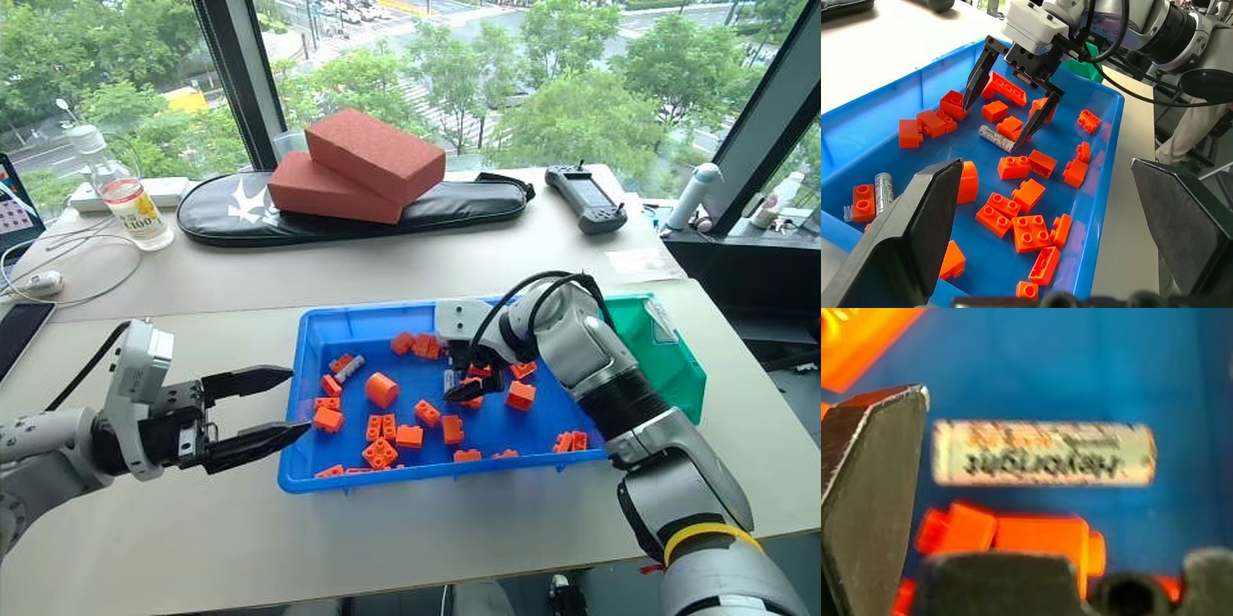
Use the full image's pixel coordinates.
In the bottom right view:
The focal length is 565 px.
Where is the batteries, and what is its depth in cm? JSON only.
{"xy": [1044, 454], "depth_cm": 12.0}
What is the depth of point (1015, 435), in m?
0.120
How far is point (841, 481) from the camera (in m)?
0.066
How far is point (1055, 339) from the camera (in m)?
0.134
